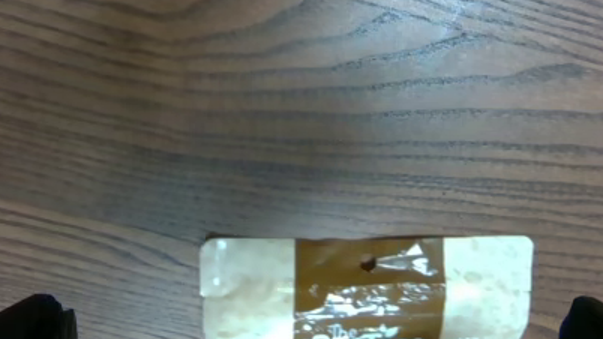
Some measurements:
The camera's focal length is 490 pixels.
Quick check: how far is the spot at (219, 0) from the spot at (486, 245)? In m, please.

0.160 m

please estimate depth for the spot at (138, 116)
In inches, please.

8.2 in

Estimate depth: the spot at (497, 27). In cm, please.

19.8 cm

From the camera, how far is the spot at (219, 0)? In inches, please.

7.6 in

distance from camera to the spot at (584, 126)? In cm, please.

21.2 cm

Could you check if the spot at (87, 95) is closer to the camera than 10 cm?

no

